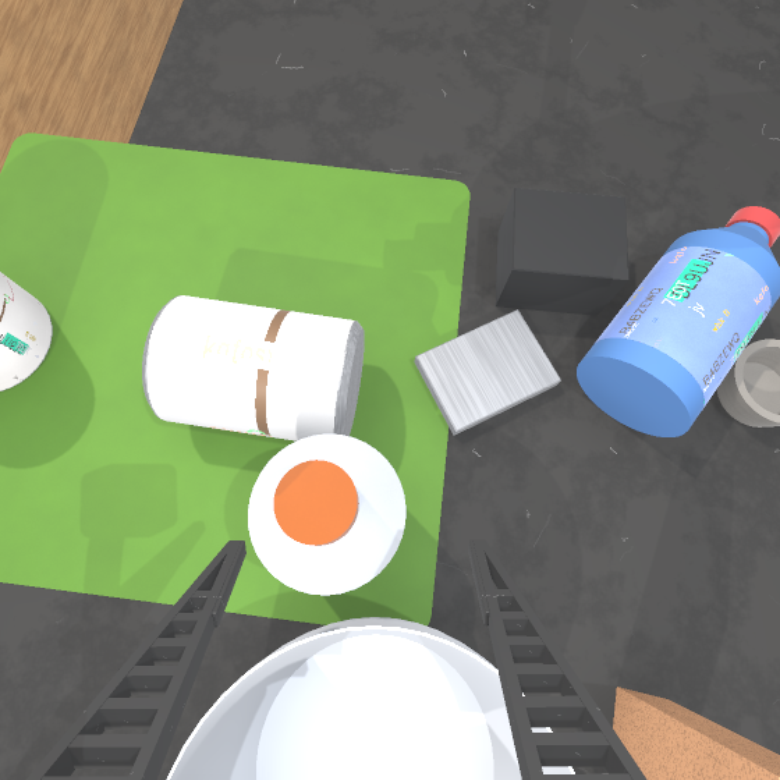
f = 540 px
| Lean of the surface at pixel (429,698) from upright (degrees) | 90 |
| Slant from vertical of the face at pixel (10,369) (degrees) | 0 |
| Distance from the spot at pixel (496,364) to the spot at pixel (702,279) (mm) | 124 |
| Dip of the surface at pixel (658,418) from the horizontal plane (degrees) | 90 |
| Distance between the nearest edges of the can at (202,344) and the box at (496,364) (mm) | 34 |
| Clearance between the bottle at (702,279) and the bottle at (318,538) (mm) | 135 |
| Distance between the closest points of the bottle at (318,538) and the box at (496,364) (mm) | 54 |
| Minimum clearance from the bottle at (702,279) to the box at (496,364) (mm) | 10 |
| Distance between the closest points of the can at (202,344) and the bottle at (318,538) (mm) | 6 |
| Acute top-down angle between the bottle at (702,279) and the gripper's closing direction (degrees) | 50 |
